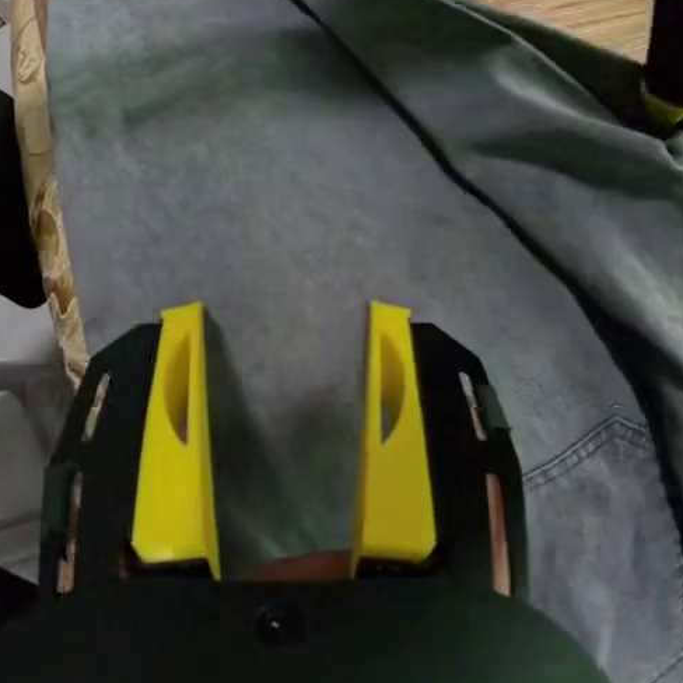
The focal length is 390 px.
Point [293, 24] to point [319, 307], how far in millimeters? Answer in a sentence.
Answer: My estimate is 177 mm.
How far from the camera would you say point [319, 307] is in millimeters? Answer in a sentence.
Answer: Its depth is about 167 mm.
how much deeper in the frame is point [41, 38] than point [63, 214]
Report lengths in millimeters. Tell me briefly.
Answer: Around 28 mm, I think.
Of point [598, 514] and point [293, 24], which sits deeper in the scene? Tell me briefly.
Answer: Farther: point [293, 24]
distance camera point [268, 143]
Report lengths in millimeters. Tell me briefly.
Answer: Close to 177 mm.
Looking at this photo, what's the depth of point [24, 143] in millimeters? Tell me briefly.
Answer: Approximately 191 mm.
Q: distance between point [41, 38] and point [63, 214] in millimeters? Tell me briefly.
Answer: Somewhere around 198 mm.
